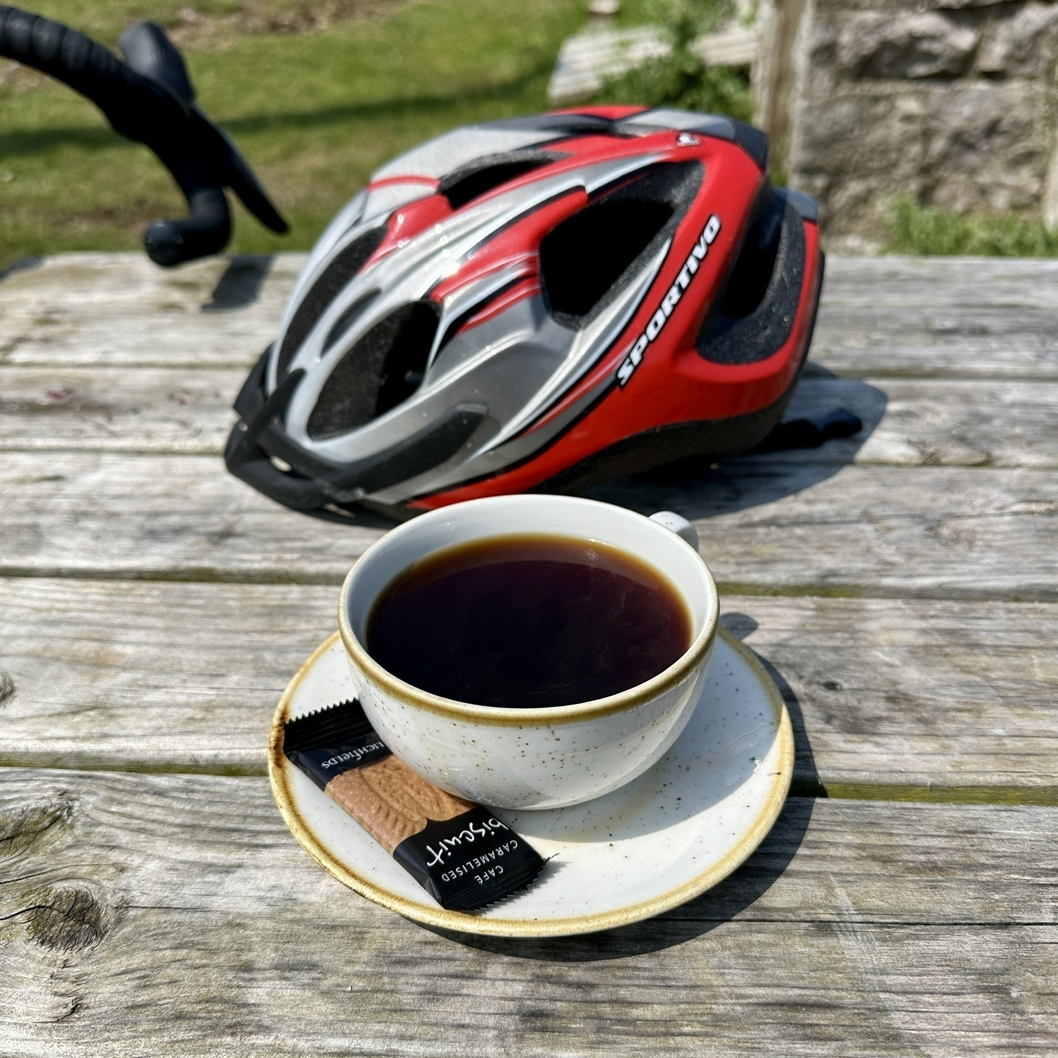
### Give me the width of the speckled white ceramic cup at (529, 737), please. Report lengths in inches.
4 inches

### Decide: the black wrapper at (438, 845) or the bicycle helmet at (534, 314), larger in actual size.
The bicycle helmet

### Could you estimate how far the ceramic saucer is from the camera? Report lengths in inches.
18 inches

